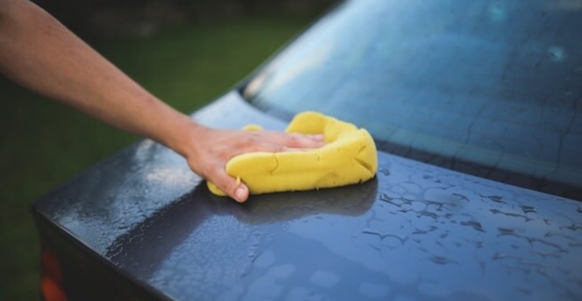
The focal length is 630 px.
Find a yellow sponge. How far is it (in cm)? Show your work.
Position in the image: (308, 164)
Opposite edges: (207, 183), (374, 145)
Size in the image = √((374 − 207)² + (183 − 145)²) = 171 px
Actual size ≈ 21.0 cm
Distance from the camera = focal length × actual size / size in the image = 630 × 21.0 / 171 = 77.4 cm
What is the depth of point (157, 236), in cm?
72.0
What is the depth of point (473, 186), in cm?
74.0
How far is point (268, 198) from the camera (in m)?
0.762
